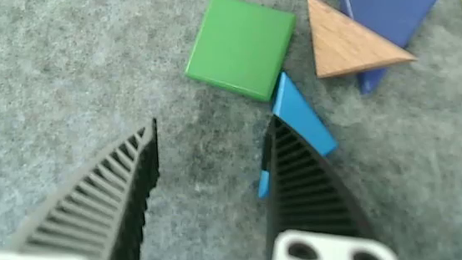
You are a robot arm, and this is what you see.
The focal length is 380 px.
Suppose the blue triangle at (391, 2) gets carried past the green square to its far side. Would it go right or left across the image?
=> Left
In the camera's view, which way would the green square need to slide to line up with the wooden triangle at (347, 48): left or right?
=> Right
